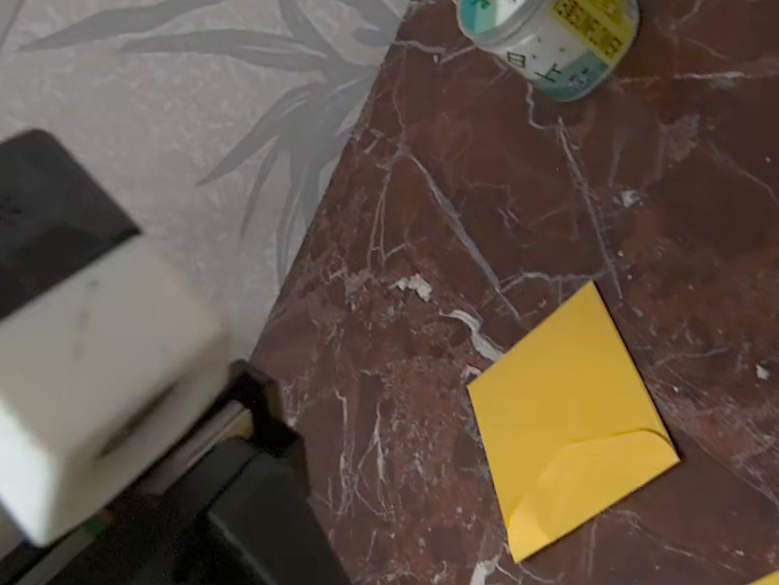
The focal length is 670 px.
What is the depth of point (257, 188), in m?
0.73
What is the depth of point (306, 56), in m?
0.72
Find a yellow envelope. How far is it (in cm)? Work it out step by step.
Location: (572, 427)
Endpoints: (516, 344), (599, 512)
Size in the image = sqrt((599 - 516)^2 + (512 - 344)^2) = 187 px
Real size ≈ 10.4 cm
Depth = focal length * real size / size in the image = 670 * 10.4 / 187 = 37.3 cm
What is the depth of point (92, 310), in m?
0.09
